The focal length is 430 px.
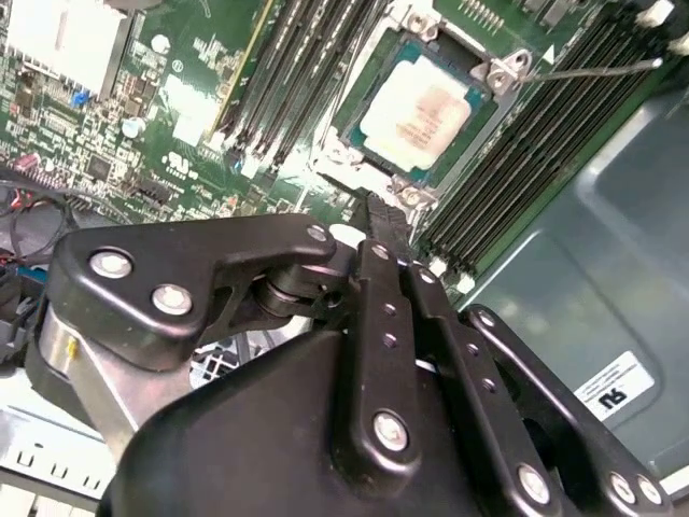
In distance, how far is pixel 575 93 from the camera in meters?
0.20

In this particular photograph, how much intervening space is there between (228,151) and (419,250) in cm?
11.5

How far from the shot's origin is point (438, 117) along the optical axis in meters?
0.21

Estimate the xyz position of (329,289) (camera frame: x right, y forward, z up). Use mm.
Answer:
(-3, 112, -9)

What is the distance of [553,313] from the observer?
195 mm

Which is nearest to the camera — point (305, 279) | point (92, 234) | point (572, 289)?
point (92, 234)

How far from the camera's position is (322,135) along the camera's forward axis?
0.714ft

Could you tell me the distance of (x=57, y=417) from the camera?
22.3 centimetres

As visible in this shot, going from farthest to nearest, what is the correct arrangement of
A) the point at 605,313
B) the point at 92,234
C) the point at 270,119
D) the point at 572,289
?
the point at 270,119 > the point at 572,289 > the point at 605,313 > the point at 92,234

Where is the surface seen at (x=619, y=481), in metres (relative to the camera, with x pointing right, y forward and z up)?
(0.054, 0.082, -0.044)

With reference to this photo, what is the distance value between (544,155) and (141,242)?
0.662 feet

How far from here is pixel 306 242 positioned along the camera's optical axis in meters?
0.11

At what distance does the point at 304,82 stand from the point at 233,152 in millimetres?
48

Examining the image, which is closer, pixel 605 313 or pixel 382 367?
pixel 382 367

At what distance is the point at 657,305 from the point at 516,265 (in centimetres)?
8.7

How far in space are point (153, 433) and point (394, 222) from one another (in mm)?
116

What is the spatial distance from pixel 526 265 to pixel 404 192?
3.03 inches

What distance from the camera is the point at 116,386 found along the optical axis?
0.210 ft

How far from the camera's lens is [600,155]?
0.714 ft

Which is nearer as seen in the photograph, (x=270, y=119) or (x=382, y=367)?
(x=382, y=367)

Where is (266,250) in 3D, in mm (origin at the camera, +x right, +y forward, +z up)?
(-17, 97, 1)

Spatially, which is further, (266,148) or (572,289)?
(266,148)

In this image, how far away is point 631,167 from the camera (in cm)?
19.8
